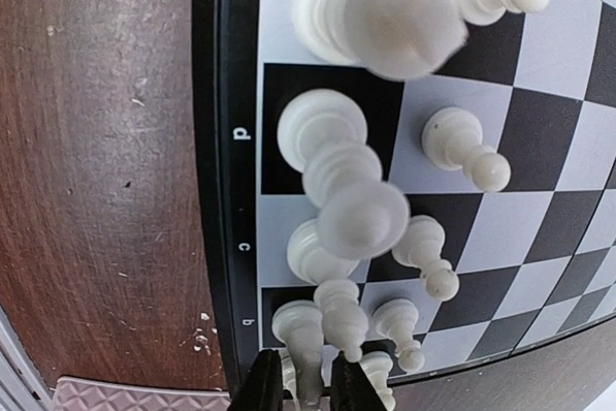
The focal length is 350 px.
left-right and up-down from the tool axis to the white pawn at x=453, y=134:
right: 3.2 centimeters, up: 6.6 centimeters
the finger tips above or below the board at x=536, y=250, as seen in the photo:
below
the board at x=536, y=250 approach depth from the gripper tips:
2.5 centimeters
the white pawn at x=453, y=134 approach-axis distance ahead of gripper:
0.9 centimeters
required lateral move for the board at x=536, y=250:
right
